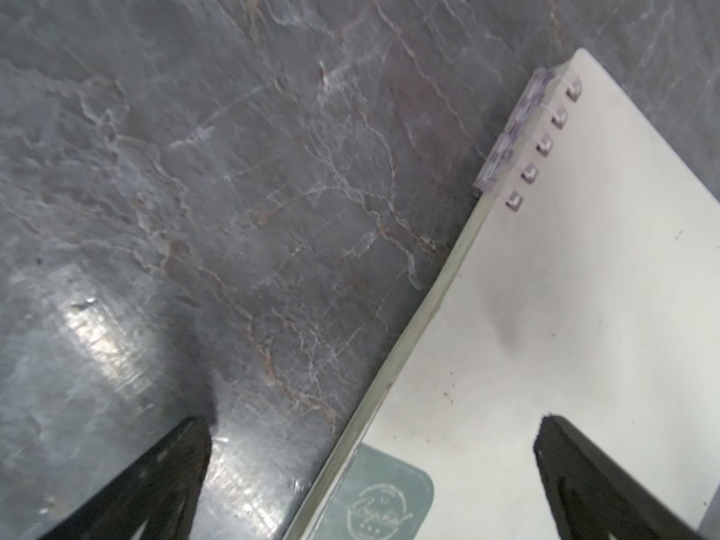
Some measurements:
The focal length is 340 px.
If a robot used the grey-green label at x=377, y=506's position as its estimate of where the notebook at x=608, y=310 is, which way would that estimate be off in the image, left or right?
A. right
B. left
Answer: B
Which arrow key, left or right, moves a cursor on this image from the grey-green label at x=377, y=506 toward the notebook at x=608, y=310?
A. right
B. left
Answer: A
